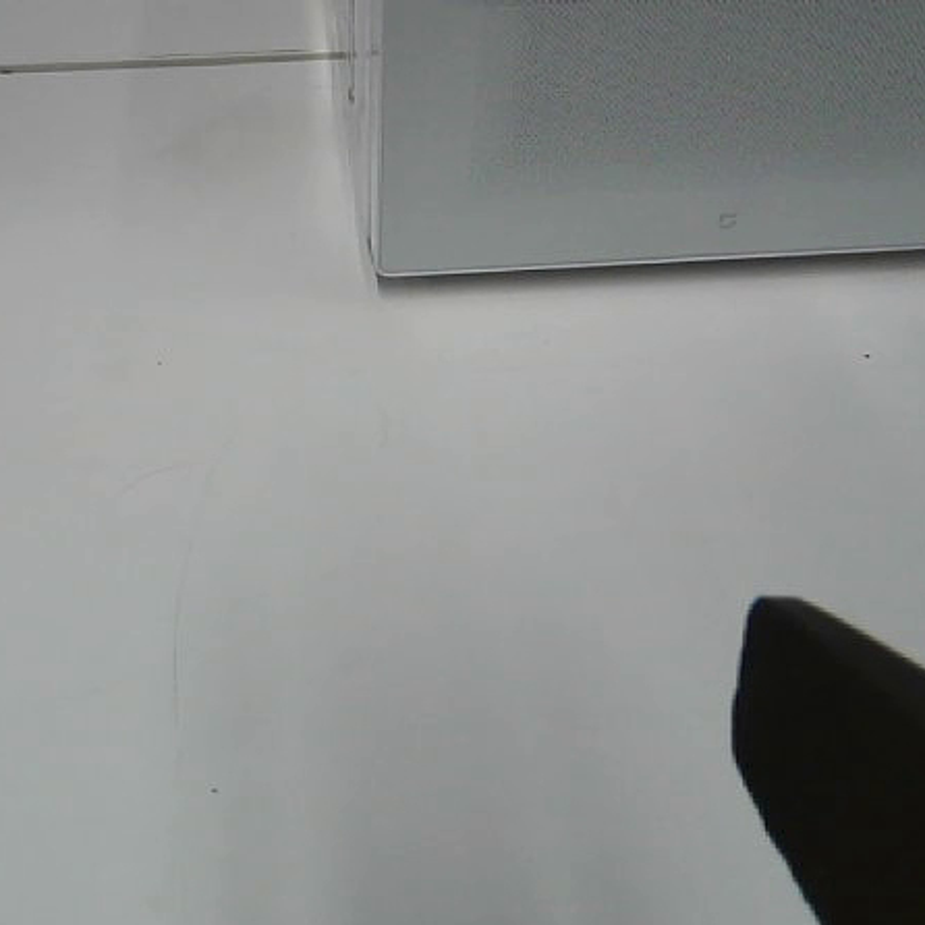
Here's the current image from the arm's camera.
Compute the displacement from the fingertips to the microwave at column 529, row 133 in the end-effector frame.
Approximately 9.6 centimeters to the right, 4.1 centimeters up and 39.5 centimeters forward.
